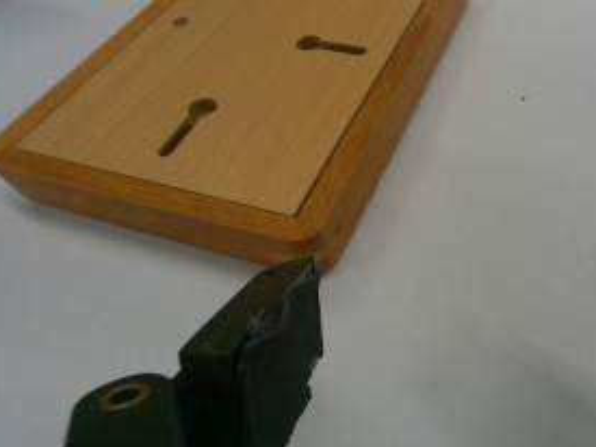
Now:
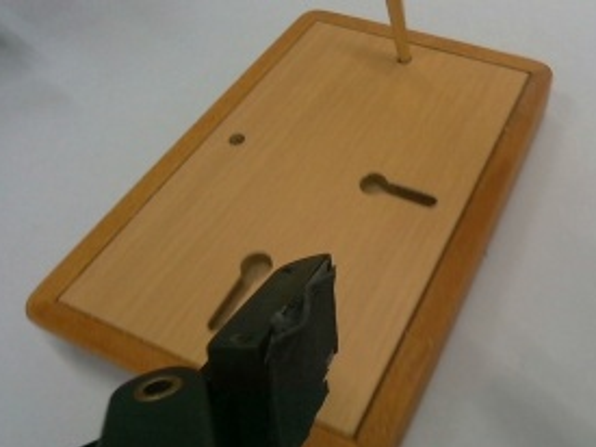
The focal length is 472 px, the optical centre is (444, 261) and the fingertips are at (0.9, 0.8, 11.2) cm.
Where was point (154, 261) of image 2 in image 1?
[106, 112]
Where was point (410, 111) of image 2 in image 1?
out of view
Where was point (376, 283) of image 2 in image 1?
[312, 111]
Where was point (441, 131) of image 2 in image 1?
[369, 1]
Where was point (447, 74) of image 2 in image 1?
out of view
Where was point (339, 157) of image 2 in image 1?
[276, 26]
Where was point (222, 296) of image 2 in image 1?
[170, 132]
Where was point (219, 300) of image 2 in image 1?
[168, 135]
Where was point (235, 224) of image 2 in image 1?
[181, 81]
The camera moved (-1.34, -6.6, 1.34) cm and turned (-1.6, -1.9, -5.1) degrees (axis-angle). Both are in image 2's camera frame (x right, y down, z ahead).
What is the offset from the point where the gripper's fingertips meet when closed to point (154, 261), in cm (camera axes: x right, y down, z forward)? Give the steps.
Same point in image 1: (106, 112)
Lens distortion: small
With the camera's turn undone = (106, 112) rotated by (1.6, 1.9, 5.1) degrees = (141, 72)
Parallax in y = 72 - 261 = -189 px
Pixels from centre = 72 - 261 = -189 px
Depth = (focal length × move down - pixels from centre × move ahead) / parallax = (472 × (-6.6) - (-189) × 1.34) / (-189) = (-3115.2 - (-253.26)) / (-189) = -2861.94 / (-189) = 15.1 cm
Right of the camera = (x - centre x) × depth / focal length = (154 - 444) × 15.1 / 472 = -9.3 cm
Down from the camera = (y - centre y) × depth / focal length = (261 - 261) × 15.1 / 472 = 0.0 cm
Offset = (right, down, depth) - fingertips = (-9.3, 0.0, 15.1) - (0.9, 0.8, 11.2) = (-10.2, -0.8, 3.9) cm
If I closed now, would that point be between the fingertips? no
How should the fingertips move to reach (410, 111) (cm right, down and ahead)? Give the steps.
Same point in image 1: out of view, so can't triangulate
Estimated depth ≈ 18.4 cm
Right of the camera = (x - centre x) × depth / focal length = (410 - 444) × 18.4 / 472 = -1.3 cm
Down from the camera = (y - centre y) × depth / focal length = (111 - 261) × 18.4 / 472 = -5.8 cm
Offset = (right, down, depth) - fingertips = (-1.3, -5.8, 18.4) - (0.9, 0.8, 11.2) = (-2.2, -6.6, 7.2) cm
If I closed now, would that point be between the fingertips? no
